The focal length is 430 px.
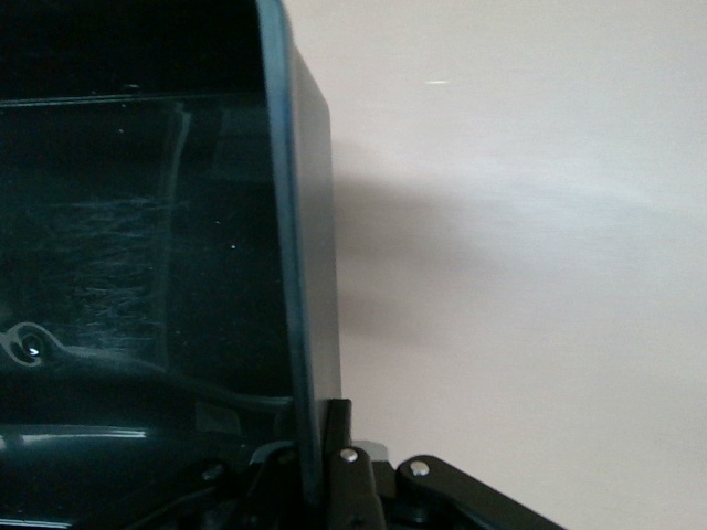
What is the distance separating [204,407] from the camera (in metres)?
0.210

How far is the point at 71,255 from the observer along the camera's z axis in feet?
0.661

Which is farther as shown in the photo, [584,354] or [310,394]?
[584,354]

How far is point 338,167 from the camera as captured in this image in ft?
0.962

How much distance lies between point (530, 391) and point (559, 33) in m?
0.230

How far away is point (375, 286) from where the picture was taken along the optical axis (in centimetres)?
30.2

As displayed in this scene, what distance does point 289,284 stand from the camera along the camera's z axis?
88 millimetres

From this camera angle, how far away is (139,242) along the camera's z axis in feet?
0.648

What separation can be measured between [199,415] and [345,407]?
0.319 ft

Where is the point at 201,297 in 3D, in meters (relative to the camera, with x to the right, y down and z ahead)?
(-0.073, 0.015, 0.202)

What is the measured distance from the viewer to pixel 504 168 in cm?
27.3

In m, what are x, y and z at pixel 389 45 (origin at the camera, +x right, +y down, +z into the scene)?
(0.021, -0.143, 0.275)

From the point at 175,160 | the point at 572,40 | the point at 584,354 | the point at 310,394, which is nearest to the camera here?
the point at 310,394

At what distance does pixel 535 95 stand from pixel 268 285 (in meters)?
0.201

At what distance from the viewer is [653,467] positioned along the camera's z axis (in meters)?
0.285

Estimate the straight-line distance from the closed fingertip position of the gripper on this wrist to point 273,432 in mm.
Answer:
60

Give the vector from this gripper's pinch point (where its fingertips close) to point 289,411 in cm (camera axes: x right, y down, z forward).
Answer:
(-2.2, 1.1, 4.5)

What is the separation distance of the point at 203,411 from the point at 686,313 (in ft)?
0.956

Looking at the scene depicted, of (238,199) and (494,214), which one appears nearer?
(238,199)

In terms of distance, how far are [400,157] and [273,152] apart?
0.705 feet

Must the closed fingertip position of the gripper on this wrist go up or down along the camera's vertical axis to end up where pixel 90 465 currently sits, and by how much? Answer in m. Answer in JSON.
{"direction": "down", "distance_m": 0.041}

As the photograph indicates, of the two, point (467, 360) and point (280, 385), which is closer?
point (280, 385)

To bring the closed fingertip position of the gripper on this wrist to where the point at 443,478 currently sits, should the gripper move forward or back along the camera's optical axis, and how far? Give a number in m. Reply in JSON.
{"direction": "back", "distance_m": 0.059}

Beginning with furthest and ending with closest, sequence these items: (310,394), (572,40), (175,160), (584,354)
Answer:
(584,354) > (572,40) > (175,160) > (310,394)

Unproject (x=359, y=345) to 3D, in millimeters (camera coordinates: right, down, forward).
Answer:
(2, 57, 311)

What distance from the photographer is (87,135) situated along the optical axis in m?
0.189

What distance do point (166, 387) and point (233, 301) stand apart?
0.056 m
